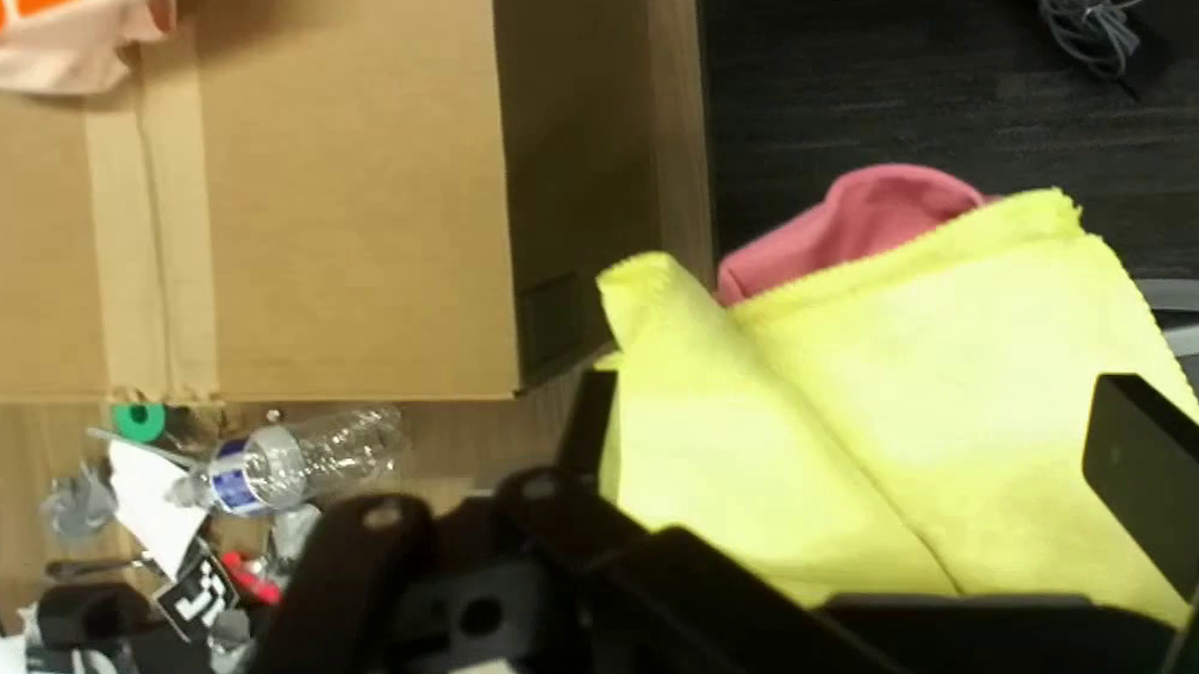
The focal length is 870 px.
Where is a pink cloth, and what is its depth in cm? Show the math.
Pixel: (867, 224)
Opposite edges: (719, 265), (959, 178)
Size in the image = √((959 - 719)² + (265 - 178)²) = 255 px
Actual size ≈ 7.1 cm
Depth = focal length · actual size / size in the image = 870 · 7.1 / 255 = 24.2 cm
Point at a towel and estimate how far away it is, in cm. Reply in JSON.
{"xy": [915, 374], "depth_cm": 22.7}
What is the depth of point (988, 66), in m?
1.25
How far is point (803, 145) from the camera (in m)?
1.32
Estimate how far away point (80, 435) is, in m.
0.79
